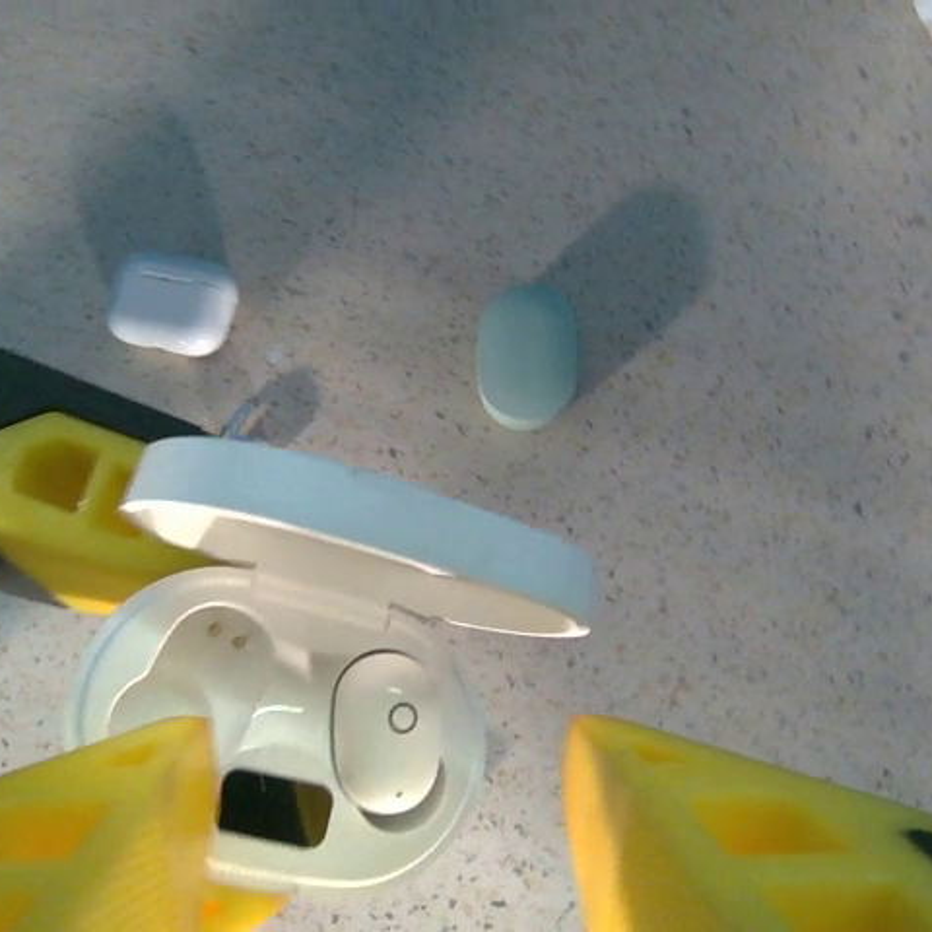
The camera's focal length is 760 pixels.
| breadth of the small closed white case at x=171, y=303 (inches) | 2.2 |
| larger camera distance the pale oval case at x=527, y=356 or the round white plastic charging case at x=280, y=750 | pale oval case |
